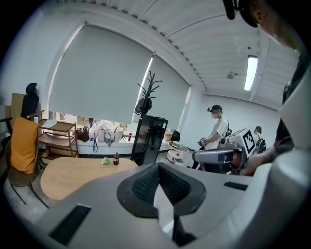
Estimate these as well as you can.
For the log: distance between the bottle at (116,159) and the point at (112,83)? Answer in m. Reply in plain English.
It comes to 1.30 m.
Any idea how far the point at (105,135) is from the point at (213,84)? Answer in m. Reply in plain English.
They're about 3.68 m apart.
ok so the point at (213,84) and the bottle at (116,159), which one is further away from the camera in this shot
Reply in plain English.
The point at (213,84).
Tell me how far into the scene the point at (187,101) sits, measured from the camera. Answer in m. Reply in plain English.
Maybe 2.49 m.
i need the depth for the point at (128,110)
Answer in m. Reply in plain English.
About 1.49 m from the camera.
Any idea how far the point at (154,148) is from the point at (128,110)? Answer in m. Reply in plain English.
About 0.95 m, straight-line.
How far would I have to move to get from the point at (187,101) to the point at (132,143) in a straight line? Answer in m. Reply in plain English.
About 2.29 m, straight-line.
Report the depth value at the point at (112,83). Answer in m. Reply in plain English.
It's roughly 1.15 m from the lens.
